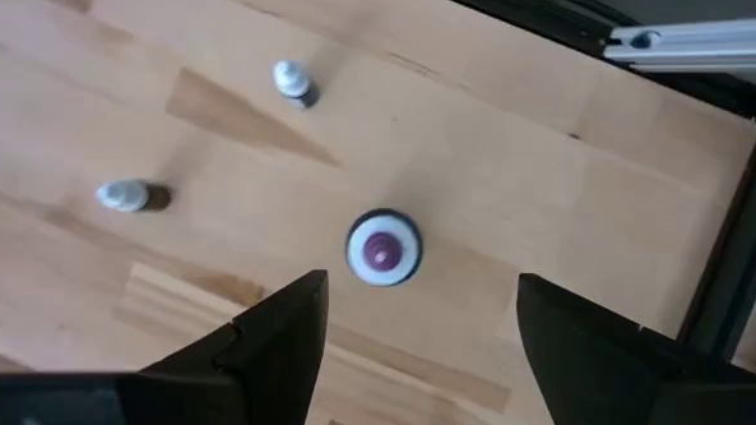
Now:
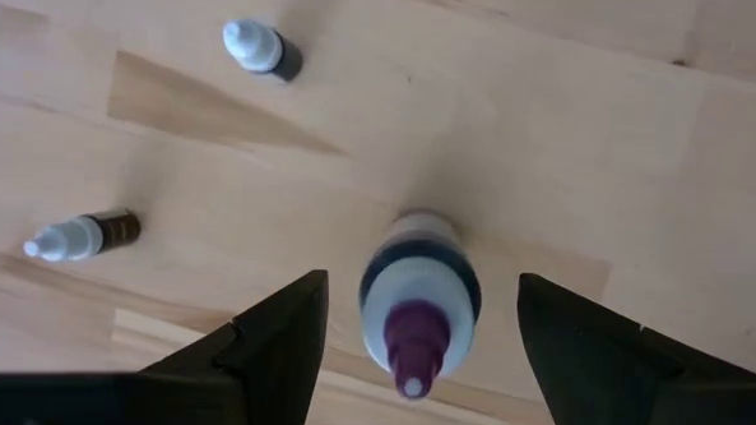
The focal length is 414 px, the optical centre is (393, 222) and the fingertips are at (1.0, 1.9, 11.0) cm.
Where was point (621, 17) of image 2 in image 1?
[539, 101]
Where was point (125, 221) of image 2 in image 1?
[162, 191]
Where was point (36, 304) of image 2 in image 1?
[67, 250]
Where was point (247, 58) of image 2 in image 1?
[287, 86]
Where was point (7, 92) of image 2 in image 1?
[87, 83]
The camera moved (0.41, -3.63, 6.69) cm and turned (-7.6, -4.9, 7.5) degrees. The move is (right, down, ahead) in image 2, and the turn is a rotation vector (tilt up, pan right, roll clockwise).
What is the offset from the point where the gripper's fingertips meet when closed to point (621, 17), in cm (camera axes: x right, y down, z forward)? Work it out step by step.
In image 1: (539, 101)
Lens distortion: small
Corrected for the turn = (539, 101) rotated by (7.6, 4.9, -7.5) degrees = (567, 11)
Parallax in x = 567 - 621 = -54 px
Pixels from centre = 567 - 393 = 174 px
Depth = (focal length * move right - pixels from centre * move ahead) / parallax = (414 * 0.41 - 174 * 6.69) / (-54) = (169.74 - 1164.06) / (-54) = -994.32 / (-54) = 18.4 cm
Right of the camera: about 10.3 cm
Down from the camera: about -9.3 cm
From the fingertips = (right, down, depth) - fingertips = (10.3, -9.3, 18.4) - (1.0, 1.9, 11.0) = (9.3, -11.2, 7.4) cm
Between the fingers? no
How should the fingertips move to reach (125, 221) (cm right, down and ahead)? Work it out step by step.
In image 1: (162, 191)
Lens distortion: small
Corrected for the turn = (162, 191) rotated by (7.6, 4.9, -7.5) degrees = (198, 165)
Parallax in x = 198 - 125 = 73 px
Pixels from centre = 198 - 393 = -195 px
Depth = (focal length * move right - pixels from centre * move ahead) / parallax = (414 * 0.41 - (-195) * 6.69) / 73 = (169.74 - (-1304.55)) / 73 = 1474.29 / 73 = 20.2 cm
Right of the camera: about -13.3 cm
Down from the camera: about 0.0 cm
From the fingertips = (right, down, depth) - fingertips = (-13.3, 0.0, 20.2) - (1.0, 1.9, 11.0) = (-14.3, -1.9, 9.2) cm
Between the fingers? no
